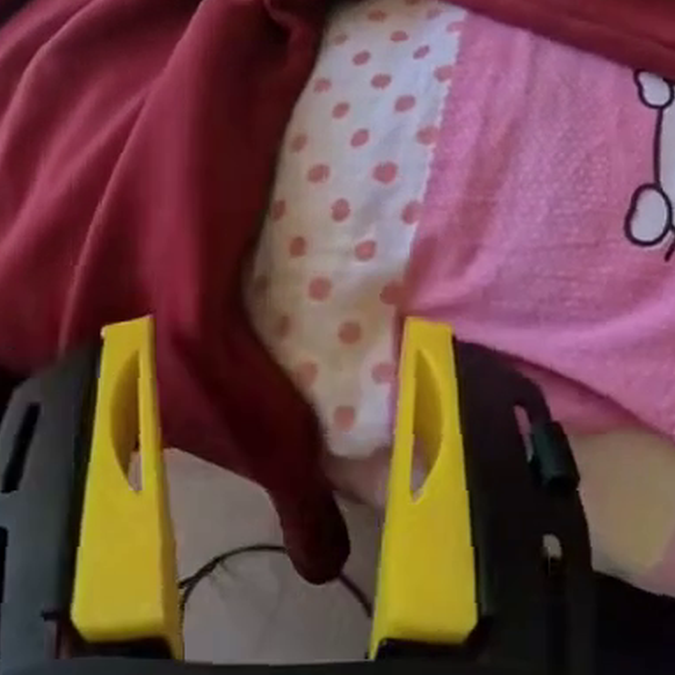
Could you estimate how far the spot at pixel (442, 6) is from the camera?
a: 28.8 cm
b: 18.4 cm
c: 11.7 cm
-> b
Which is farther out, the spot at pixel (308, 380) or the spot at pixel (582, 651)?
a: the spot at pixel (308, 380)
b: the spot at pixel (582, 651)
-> a
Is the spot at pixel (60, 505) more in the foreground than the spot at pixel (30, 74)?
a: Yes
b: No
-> a
